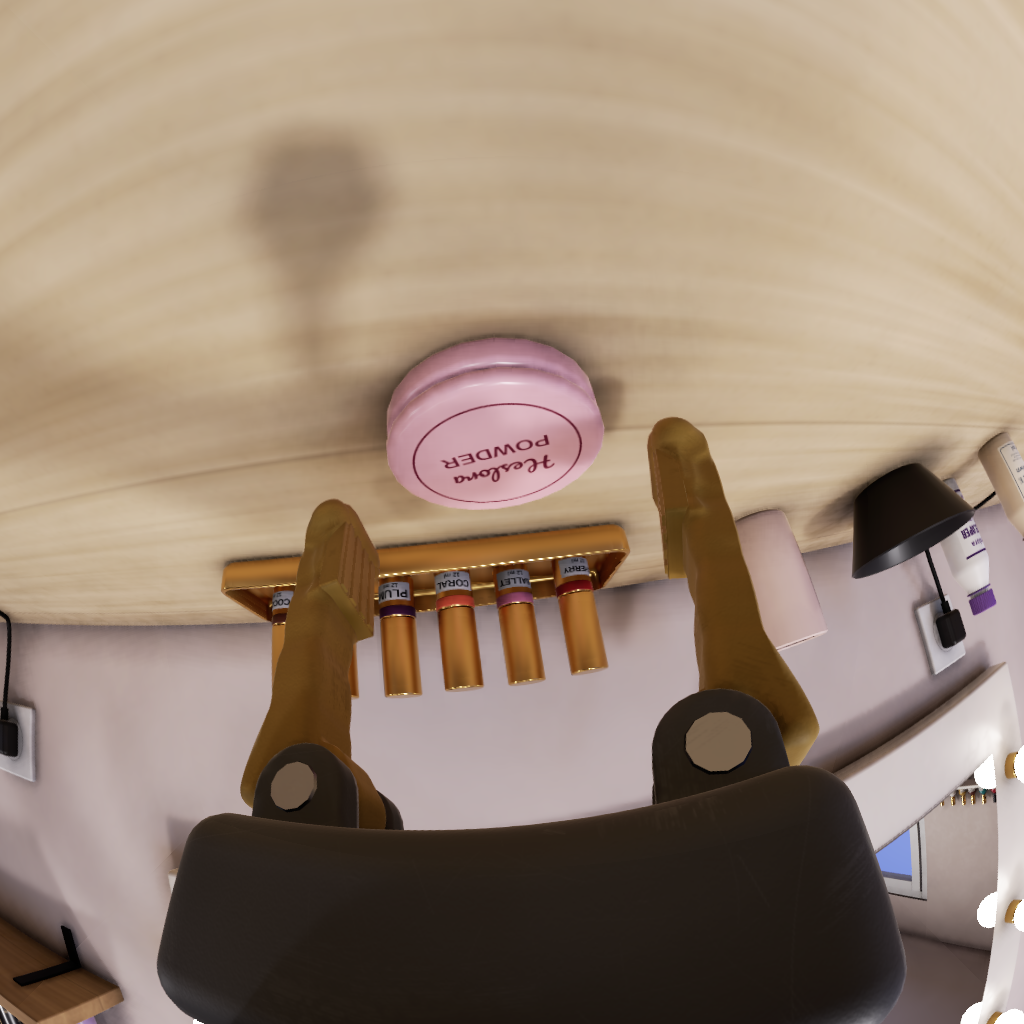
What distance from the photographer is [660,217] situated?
93 mm

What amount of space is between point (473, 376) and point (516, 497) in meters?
0.06

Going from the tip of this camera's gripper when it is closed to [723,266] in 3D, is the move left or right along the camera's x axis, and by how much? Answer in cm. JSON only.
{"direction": "right", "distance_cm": 6.4}

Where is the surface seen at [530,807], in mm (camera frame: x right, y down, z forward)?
(14, 221, 289)

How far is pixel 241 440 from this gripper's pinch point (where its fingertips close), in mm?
99

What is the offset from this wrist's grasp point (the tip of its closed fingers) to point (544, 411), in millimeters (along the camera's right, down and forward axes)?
(12, -25, -8)

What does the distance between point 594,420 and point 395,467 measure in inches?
2.53

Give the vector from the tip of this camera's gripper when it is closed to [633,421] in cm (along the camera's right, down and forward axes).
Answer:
(5.0, -3.2, 3.5)

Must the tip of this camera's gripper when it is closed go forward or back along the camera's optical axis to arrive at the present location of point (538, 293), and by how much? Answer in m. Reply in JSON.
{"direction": "back", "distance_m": 0.023}

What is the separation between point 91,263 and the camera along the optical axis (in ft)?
0.22

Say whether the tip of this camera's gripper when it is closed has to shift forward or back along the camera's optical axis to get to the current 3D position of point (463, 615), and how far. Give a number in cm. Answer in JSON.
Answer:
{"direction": "forward", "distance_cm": 11.3}

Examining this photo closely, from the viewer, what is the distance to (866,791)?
25.5cm

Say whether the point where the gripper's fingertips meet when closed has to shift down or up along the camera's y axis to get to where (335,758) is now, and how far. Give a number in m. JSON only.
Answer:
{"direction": "down", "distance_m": 0.044}

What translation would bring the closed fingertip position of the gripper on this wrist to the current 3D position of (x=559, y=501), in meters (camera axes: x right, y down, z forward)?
(0.026, -0.001, 0.086)

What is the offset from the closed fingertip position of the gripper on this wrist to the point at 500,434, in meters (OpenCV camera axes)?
(-0.001, -0.019, -0.001)

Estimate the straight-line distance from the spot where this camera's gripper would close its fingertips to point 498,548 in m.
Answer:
0.11

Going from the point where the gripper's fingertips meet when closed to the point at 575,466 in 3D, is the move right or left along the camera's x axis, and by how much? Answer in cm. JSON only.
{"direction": "right", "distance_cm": 2.5}

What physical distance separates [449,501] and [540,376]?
65 millimetres

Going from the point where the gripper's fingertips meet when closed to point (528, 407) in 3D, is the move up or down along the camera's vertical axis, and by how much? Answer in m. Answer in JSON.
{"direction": "up", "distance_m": 0.026}

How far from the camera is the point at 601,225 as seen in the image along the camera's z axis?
9.5 centimetres
